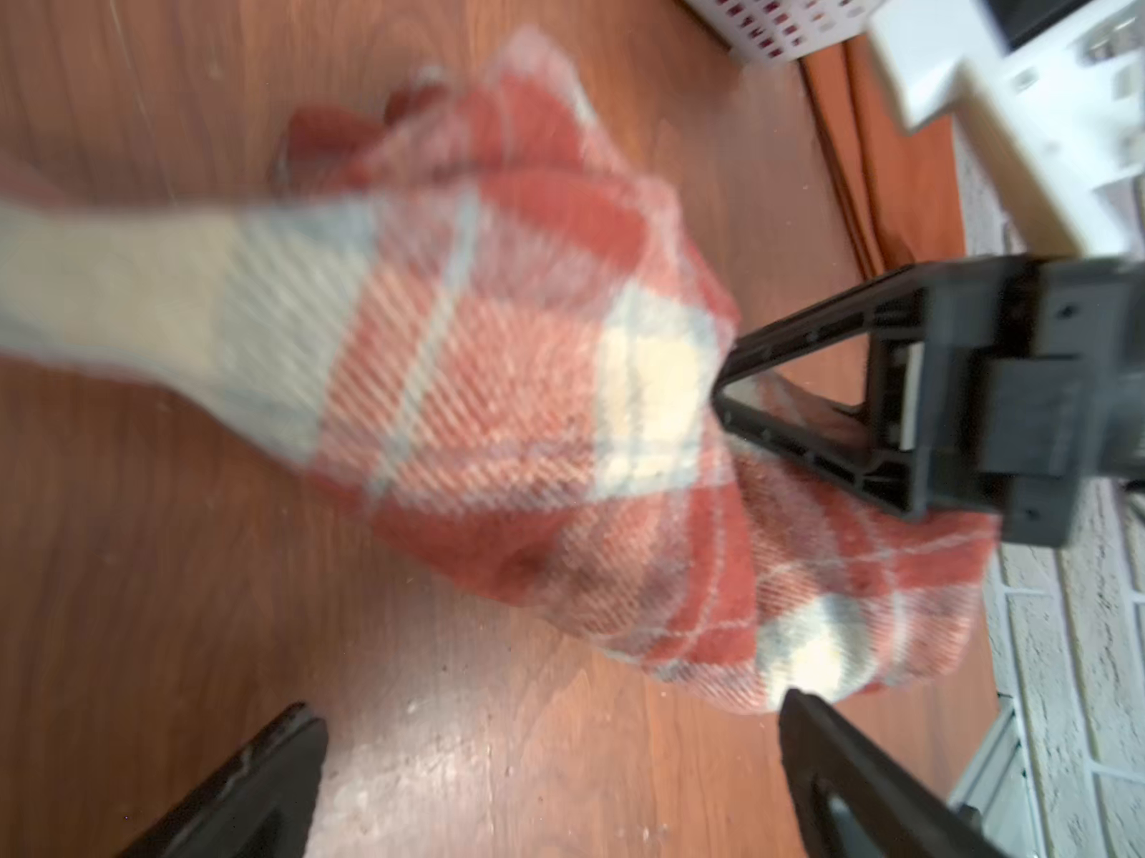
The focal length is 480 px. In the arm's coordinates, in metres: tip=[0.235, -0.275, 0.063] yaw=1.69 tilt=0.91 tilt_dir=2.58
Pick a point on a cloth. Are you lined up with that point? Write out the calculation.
Cloth: at (456, 329)
Where the gripper would land if it went straight down: (444, 662)
Offset right in the picture ≈ -0.039 m (measured in the arm's xy plane; from this camera angle, the point appears right of the landing spot)
Offset up in the picture ≈ 0.056 m
Picture right, in the arm's axes = (cos(yaw), sin(yaw)) = (cos(1.69), sin(1.69)) = (-0.119, 0.993)
Picture up, in the arm's axes = (-sin(yaw), cos(yaw)) = (-0.993, -0.119)
Move = offset right * picture right + offset up * picture up = -0.039 * (-0.119, 0.993) + 0.056 * (-0.993, -0.119) = (-0.051, -0.045) m
Target = tip + move = (0.235, -0.275) + (-0.051, -0.045) = (0.184, -0.320) m
Length of the move = sqrt((-0.051)^2 + (-0.045)^2) = 0.068 m
Lined up (within 0.02 m)? 0.068 >= 0.02, so no
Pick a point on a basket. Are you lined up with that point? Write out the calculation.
Basket: at (771, 31)
Where the gripper would land if it went straight down: (444, 662)
Offset right in the picture ≈ 0.151 m
Offset up in the picture ≈ 0.273 m
Picture right, in the arm's axes = (cos(yaw), sin(yaw)) = (cos(1.69), sin(1.69)) = (-0.119, 0.993)
Picture up, in the arm's axes = (-sin(yaw), cos(yaw)) = (-0.993, -0.119)
Move = offset right * picture right + offset up * picture up = 0.151 * (-0.119, 0.993) + 0.273 * (-0.993, -0.119) = (-0.289, 0.117) m
Target = tip + move = (0.235, -0.275) + (-0.289, 0.117) = (-0.054, -0.158) m
Length of the move = sqrt((-0.289)^2 + 0.117^2) = 0.312 m
Lined up (within 0.02 m)? 0.312 >= 0.02, so no
